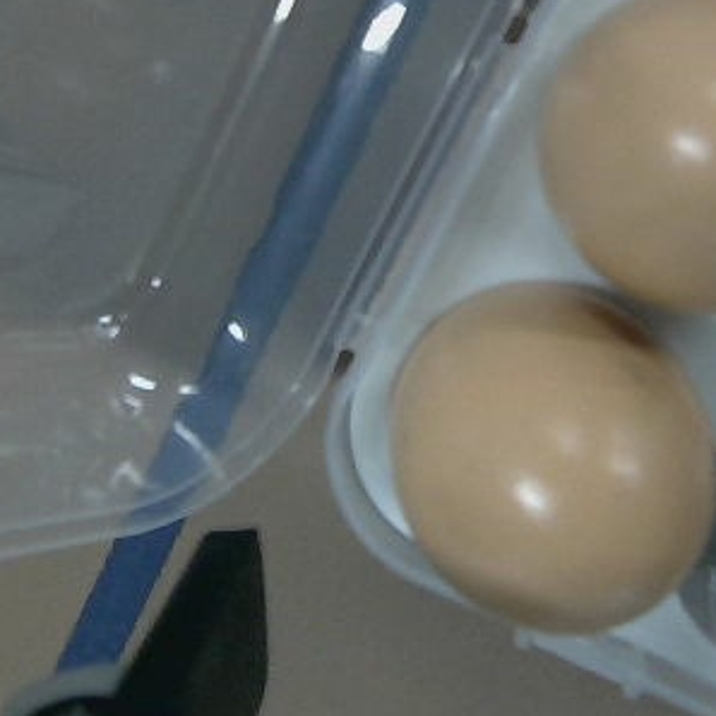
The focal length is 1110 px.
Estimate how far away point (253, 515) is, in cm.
19.9
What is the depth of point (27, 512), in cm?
20.0
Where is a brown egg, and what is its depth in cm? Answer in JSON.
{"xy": [558, 476], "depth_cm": 13.1}
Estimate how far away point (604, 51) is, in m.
0.130
